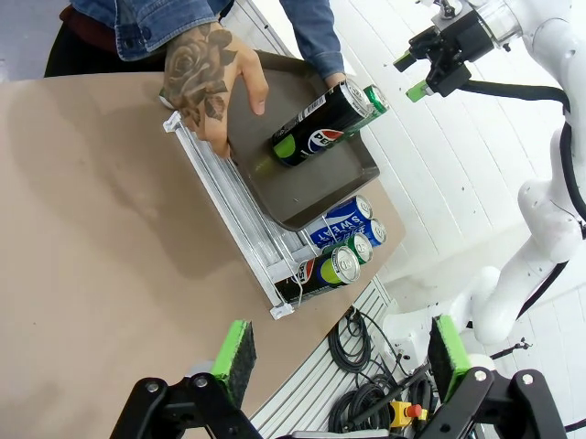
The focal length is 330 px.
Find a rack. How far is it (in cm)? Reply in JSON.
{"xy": [273, 251], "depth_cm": 56.9}
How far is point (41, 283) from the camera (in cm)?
29.3
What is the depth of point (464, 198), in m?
1.801
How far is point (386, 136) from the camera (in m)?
1.934
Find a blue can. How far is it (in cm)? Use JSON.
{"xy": [352, 214], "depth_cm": 58.0}
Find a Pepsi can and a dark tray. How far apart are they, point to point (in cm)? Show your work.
Pepsi can: at (314, 130), depth ≈ 45.1 cm
Dark tray: at (298, 194), depth ≈ 48.6 cm
Gap in the image plane ≈ 9.0 cm
Depth gap = 48.6 - 45.1 = 3.5 cm
Distance = sqrt(gap in the image plane^2 + depth gap^2) = sqrt(9.0^2 + 3.5^2) = 9.7 cm
